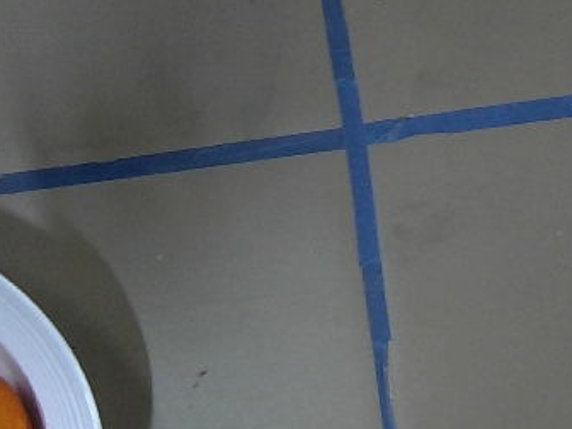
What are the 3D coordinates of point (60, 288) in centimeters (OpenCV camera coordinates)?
(-11.4, 3.8, 40.7)

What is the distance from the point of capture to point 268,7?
14.18 inches

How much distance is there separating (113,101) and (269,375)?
156 millimetres

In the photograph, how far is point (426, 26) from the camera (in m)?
0.352

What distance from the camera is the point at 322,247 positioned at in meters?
0.381

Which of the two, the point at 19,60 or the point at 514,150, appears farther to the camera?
the point at 19,60

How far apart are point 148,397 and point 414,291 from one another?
5.88 inches

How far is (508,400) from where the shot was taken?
384 mm

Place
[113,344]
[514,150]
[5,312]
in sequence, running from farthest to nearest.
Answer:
[113,344] → [5,312] → [514,150]

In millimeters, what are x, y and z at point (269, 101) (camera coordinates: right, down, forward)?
(-7, -53, 369)

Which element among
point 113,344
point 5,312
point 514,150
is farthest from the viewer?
point 113,344

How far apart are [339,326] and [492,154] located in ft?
0.368

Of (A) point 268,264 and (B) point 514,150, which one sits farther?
(A) point 268,264

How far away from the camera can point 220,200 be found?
384mm

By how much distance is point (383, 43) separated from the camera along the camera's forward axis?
356mm

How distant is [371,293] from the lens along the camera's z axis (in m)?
0.383

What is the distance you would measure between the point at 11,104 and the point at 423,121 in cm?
19.8

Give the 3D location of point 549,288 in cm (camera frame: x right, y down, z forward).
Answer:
(12.5, 3.5, 36.9)

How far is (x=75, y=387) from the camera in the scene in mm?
387

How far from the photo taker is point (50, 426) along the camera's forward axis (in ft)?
1.309

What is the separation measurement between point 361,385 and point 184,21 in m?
0.197

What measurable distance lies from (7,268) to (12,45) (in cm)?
11.2
